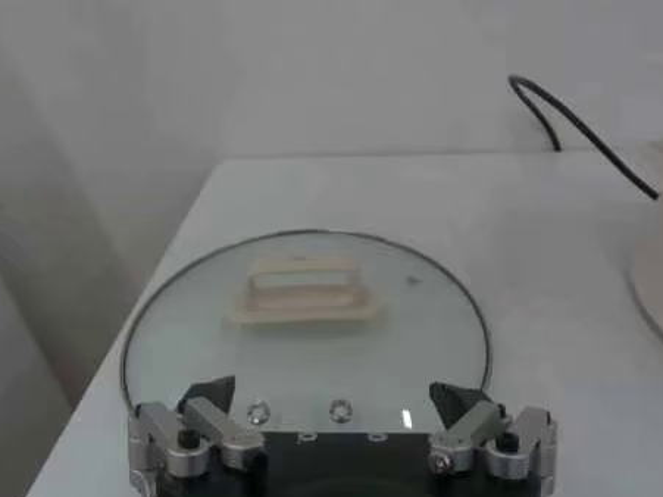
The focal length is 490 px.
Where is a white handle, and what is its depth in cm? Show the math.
Location: (306, 290)
Edge pixels: (242, 291), (366, 286)
Apparent span = sqrt((366 - 242)^2 + (291 - 286)^2) = 124 px
Actual span ≈ 9.3 cm
Distance = focal length * actual span / apparent span = 490 * 9.3 / 124 = 36.8 cm
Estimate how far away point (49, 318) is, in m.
0.871
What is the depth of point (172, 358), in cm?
36.4
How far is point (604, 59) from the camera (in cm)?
56.6
